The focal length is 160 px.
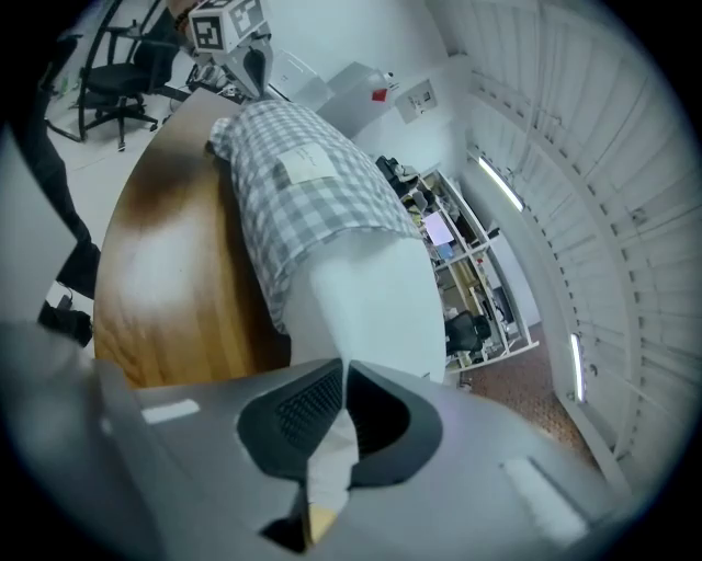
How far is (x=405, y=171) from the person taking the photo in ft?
5.218

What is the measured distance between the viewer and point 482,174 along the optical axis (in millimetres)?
2609

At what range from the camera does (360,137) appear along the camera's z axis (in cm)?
181.8

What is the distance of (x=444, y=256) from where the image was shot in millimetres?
2167

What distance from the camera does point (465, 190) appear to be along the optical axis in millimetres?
3195

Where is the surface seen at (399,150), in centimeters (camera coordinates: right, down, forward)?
(75.7, -195.5, 219.0)

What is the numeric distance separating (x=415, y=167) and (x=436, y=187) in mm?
780

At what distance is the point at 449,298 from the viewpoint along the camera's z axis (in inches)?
144.34

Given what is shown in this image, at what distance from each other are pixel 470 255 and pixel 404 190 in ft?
5.430

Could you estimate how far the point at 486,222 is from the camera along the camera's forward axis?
3.185 metres

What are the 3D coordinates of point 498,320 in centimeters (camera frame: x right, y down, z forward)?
(232.5, 71.3, 207.4)

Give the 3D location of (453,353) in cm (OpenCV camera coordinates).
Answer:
(123.6, 94.4, 172.2)

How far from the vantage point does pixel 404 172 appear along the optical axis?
1.601 meters

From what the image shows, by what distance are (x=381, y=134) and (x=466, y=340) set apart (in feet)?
9.176

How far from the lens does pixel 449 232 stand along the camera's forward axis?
2.367m
